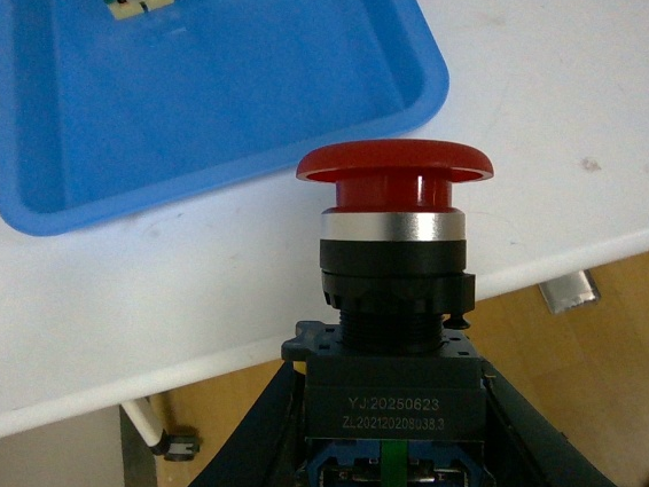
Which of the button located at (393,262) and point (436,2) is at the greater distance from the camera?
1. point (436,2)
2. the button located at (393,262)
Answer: 1
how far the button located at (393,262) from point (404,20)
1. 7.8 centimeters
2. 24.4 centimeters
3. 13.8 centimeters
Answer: 2
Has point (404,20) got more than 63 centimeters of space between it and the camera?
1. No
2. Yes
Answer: 1
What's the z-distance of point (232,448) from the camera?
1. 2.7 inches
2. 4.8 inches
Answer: 1
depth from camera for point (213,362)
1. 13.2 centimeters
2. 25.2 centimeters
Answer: 2
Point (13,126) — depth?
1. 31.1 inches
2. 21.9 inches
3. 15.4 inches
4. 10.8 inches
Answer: 4
